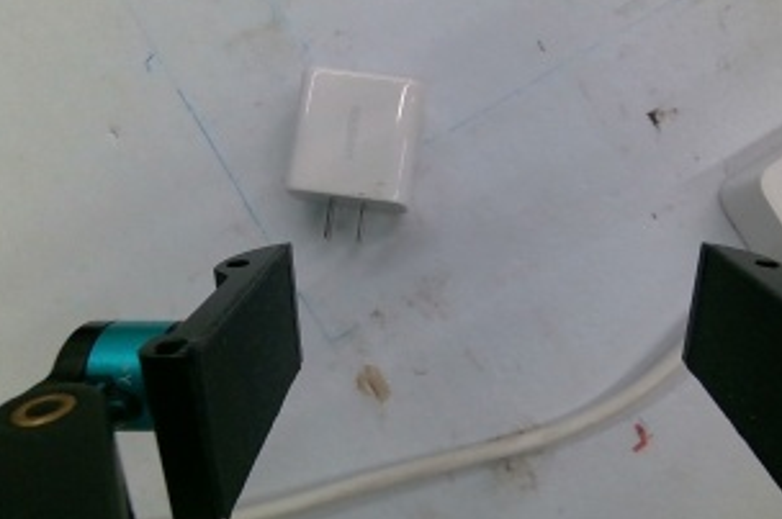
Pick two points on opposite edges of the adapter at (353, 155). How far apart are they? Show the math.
True size: about 4.3 cm
Opposite edges: (296, 146), (410, 165)
Size in pixels = sqrt((410 - 296)^2 + (165 - 146)^2) = 116 px
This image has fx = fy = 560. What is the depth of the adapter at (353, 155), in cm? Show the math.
Distance from the camera = focal length * true size / size in pixels = 560 * 4.3 / 116 = 20.8 cm
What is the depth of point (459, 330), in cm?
23.1
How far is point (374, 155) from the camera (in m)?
0.212
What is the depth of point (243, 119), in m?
0.236
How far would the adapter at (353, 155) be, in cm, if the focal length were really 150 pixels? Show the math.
Distance from the camera = focal length * true size / size in pixels = 150 * 4.3 / 116 = 5.6 cm
